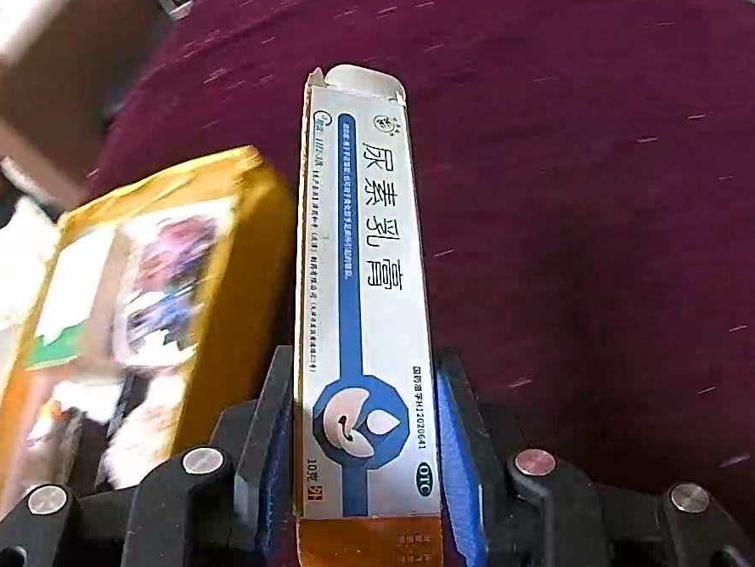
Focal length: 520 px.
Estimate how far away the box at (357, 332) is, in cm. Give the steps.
Real span ≈ 2.9 cm
Edge pixels: (296, 334), (429, 330)
Apparent span = sqrt((429 - 296)^2 + (334 - 330)^2) = 133 px
Distance = focal length * real span / apparent span = 520 * 2.9 / 133 = 11.3 cm
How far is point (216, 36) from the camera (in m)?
0.538
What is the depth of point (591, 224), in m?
0.200
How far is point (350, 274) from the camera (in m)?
0.118
